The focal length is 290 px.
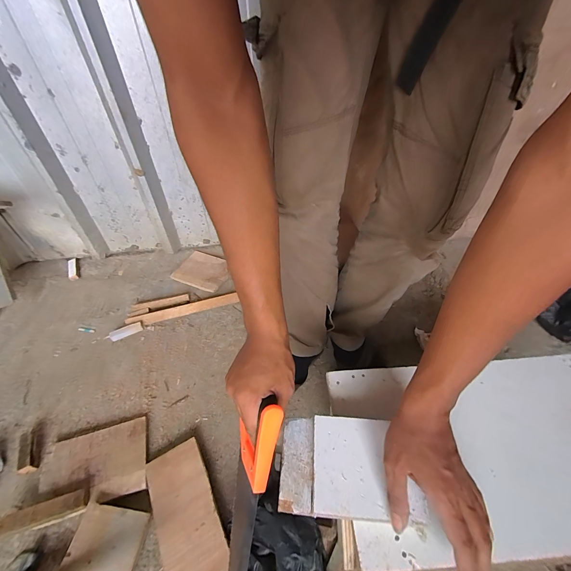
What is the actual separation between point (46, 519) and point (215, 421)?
0.320 metres

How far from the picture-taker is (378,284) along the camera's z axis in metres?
0.538

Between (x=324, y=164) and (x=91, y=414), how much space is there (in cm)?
73.8

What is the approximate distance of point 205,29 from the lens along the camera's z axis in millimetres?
196

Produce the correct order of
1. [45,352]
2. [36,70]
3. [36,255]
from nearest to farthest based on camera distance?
[36,70] < [45,352] < [36,255]

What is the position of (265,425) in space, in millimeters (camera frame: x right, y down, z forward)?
(-22, 151, 312)

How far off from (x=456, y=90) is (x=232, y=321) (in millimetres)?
704

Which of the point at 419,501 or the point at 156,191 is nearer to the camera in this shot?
the point at 419,501

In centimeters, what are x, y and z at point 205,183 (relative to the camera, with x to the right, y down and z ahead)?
(-7.2, -9.2, 26.1)

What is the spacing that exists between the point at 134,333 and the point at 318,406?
54.7 centimetres

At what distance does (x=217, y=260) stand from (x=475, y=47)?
84.9 cm

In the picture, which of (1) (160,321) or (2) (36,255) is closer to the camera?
(1) (160,321)

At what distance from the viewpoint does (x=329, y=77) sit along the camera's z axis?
0.357 metres

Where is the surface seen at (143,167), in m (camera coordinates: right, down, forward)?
(-0.401, -0.332, 0.815)

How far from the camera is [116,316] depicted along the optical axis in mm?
871

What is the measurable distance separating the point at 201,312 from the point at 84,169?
0.527 metres

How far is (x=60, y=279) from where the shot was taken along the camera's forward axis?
3.195 ft

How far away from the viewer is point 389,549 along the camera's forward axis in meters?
0.310

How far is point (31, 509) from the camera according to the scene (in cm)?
52.0

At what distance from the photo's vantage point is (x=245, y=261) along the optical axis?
0.301 meters

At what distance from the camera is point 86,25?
60.2cm

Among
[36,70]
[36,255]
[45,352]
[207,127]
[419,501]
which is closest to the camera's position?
[207,127]

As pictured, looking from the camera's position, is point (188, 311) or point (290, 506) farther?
point (188, 311)
